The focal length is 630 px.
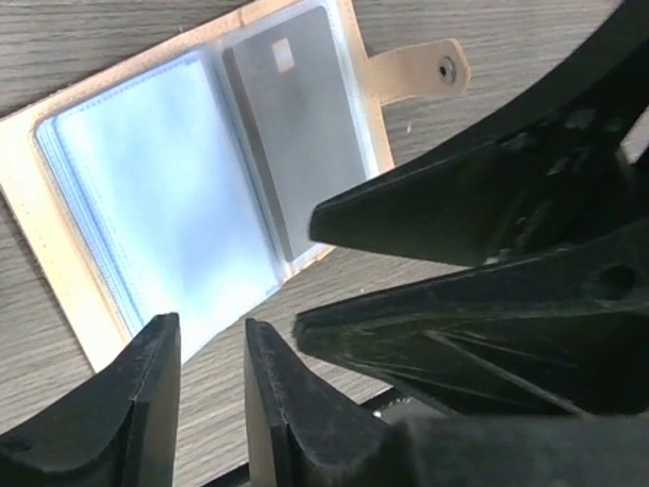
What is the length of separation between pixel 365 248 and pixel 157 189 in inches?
2.85

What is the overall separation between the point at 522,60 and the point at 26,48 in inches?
10.59

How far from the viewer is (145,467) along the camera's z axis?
0.271ft

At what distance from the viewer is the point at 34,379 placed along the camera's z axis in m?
0.189

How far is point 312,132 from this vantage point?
25.1 centimetres

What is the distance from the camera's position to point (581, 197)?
0.200 m

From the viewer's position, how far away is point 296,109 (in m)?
0.243

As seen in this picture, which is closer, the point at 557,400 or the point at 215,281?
the point at 557,400

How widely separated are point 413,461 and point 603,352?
14.6cm

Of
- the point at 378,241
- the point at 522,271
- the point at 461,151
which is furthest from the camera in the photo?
the point at 378,241

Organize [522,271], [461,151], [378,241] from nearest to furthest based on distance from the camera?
[522,271] < [461,151] < [378,241]

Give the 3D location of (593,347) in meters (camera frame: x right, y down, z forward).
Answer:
(0.065, 0.025, 0.165)

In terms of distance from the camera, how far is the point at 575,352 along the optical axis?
0.547 feet

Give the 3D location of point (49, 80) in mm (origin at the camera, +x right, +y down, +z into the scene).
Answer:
(-83, -50, 179)

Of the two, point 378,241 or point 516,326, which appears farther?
point 378,241

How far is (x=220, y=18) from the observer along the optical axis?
0.216 metres

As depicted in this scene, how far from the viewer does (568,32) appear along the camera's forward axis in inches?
15.19

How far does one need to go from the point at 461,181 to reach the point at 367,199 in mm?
28

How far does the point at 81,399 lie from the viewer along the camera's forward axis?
0.290 feet

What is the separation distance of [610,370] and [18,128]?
0.561ft

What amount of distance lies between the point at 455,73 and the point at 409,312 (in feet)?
0.395

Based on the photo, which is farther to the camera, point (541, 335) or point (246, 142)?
point (246, 142)

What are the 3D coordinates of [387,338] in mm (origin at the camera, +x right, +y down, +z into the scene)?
(16, 25, 169)
